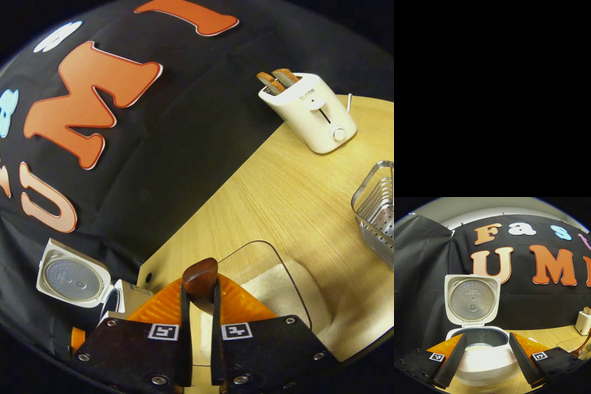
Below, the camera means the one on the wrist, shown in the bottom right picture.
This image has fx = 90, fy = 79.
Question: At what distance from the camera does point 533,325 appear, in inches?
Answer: about 21.4 in

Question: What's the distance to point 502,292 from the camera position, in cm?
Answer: about 54.3 cm

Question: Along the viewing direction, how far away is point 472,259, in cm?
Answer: about 62.8 cm

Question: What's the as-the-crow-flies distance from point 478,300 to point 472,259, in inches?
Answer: about 17.7 in

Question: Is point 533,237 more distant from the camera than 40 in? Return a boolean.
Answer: false

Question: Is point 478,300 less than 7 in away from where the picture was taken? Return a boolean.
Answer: false

